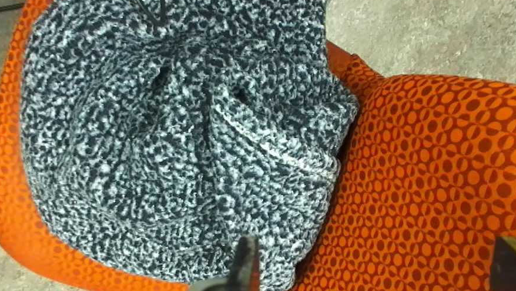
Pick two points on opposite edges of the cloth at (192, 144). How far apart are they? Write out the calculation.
Physical size ≈ 39.7 cm
Edges: (22, 144), (340, 144)
Size in the image = 340 - 22 = 318 px
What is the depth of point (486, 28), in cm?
122.0
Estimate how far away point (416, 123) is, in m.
0.43
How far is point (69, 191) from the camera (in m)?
0.53
